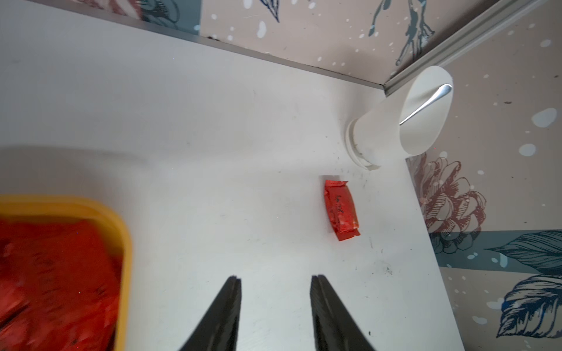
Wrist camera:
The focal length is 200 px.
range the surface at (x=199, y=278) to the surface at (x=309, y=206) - 19.7 cm
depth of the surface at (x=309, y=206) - 34.9 cm
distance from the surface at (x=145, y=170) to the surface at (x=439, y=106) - 49.0 cm
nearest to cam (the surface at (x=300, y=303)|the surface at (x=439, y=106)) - The surface at (x=300, y=303)
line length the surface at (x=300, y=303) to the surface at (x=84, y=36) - 45.4 cm
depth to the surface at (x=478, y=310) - 48.9 cm
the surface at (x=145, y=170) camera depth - 24.6 cm
